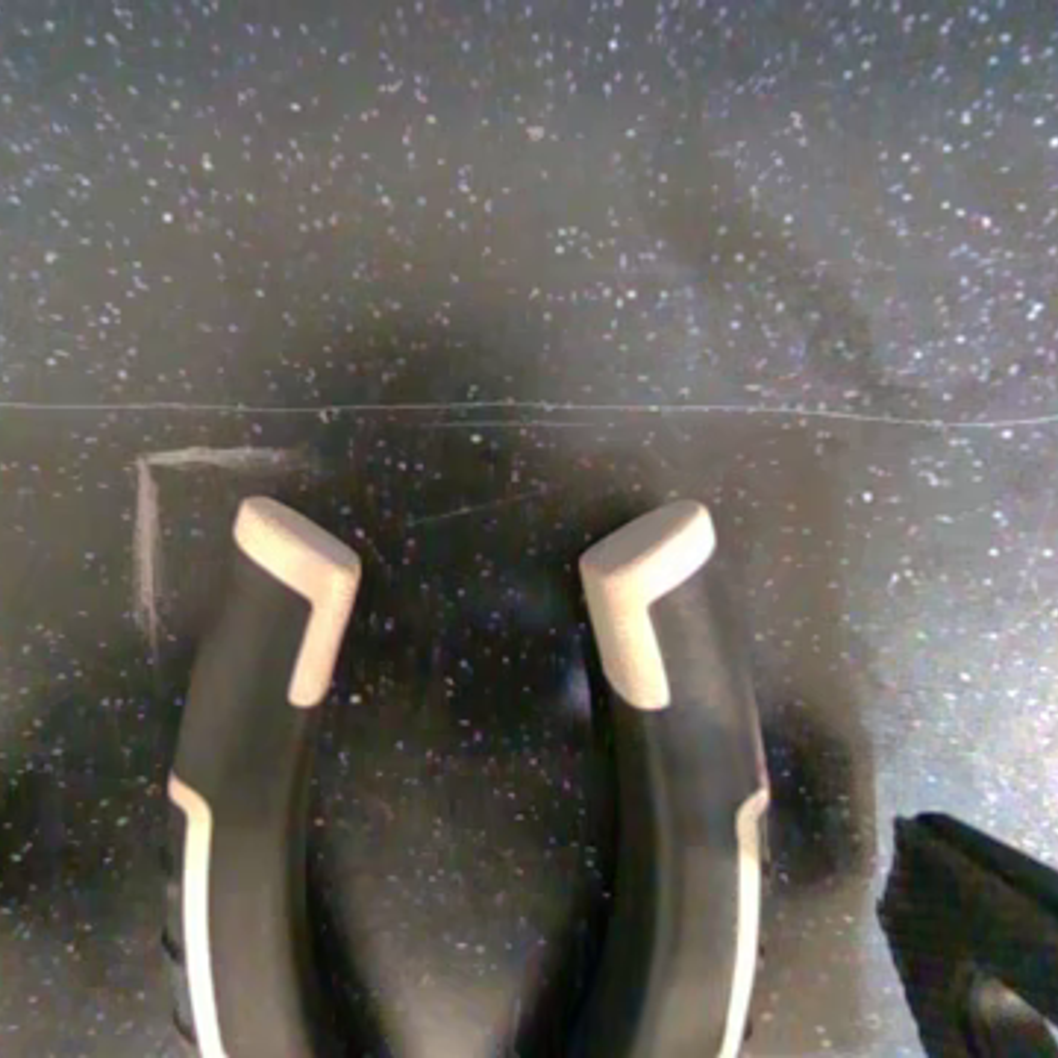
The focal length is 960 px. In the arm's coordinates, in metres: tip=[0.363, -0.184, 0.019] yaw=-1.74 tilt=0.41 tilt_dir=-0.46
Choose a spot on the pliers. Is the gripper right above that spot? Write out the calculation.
Pliers: at (257, 768)
Going straight down, the gripper lands at: (406, 863)
Gap right in the picture ≈ -0.014 m
Gap up in the picture ≈ 0.016 m
Picture right, in the arm's axes = (cos(yaw), sin(yaw)) = (cos(-1.74), sin(-1.74)) = (-0.168, -0.986)
Picture up, in the arm's axes = (-sin(yaw), cos(yaw)) = (0.986, -0.168)
Move = gap right × picture right + gap up × picture up = -0.014 × (-0.168, -0.986) + 0.016 × (0.986, -0.168) = (0.018, 0.011) m
Goal = tip + move = (0.363, -0.184) + (0.018, 0.011) = (0.381, -0.173) m
Length of the move = √(0.018² + 0.011²) = 0.021 m
Lined up (within 0.02 m)? 0.021 ≥ 0.02, so no
